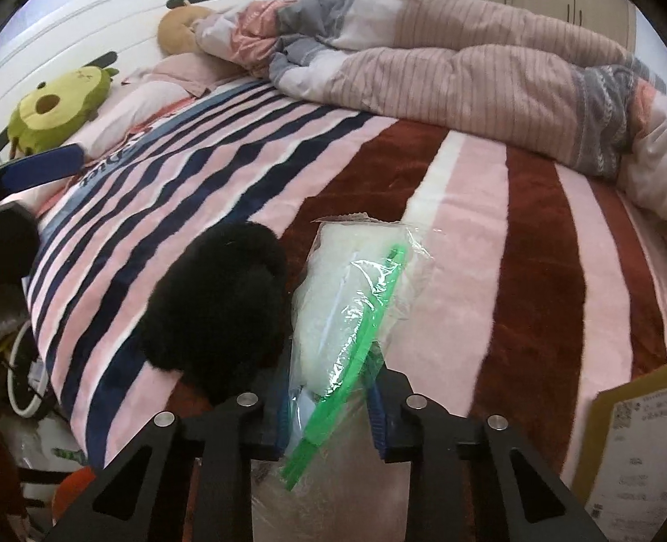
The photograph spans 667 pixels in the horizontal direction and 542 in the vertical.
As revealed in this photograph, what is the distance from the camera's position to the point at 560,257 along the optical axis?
158 mm

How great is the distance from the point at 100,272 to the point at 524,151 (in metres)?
0.513

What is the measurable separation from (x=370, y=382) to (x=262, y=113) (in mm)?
444

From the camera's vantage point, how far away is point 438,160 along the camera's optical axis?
0.248 metres

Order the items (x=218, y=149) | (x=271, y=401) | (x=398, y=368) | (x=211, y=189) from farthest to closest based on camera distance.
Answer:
(x=218, y=149)
(x=211, y=189)
(x=398, y=368)
(x=271, y=401)

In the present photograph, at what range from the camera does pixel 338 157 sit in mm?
261

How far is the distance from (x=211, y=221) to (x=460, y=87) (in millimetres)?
342

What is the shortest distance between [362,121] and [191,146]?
25.1 centimetres

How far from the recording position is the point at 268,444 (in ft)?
0.207

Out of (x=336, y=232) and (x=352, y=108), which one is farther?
(x=352, y=108)

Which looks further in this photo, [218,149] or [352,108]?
[352,108]

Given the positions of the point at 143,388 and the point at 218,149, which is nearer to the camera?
the point at 143,388

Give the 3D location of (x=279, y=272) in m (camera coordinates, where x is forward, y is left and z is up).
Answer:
(0.137, 0.027, -0.001)

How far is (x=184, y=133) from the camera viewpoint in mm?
385

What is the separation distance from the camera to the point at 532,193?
0.208 meters

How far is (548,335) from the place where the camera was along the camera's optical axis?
12.7 centimetres

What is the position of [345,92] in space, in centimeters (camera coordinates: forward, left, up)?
(35.9, -1.9, 27.6)

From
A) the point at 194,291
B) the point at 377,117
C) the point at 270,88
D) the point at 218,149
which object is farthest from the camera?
the point at 270,88

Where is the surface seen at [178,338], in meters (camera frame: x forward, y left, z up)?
(0.109, 0.071, -0.030)

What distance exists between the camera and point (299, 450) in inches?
3.47

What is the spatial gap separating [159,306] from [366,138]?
0.275 metres

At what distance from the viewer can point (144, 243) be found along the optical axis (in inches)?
8.57

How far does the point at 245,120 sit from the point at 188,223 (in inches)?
9.93
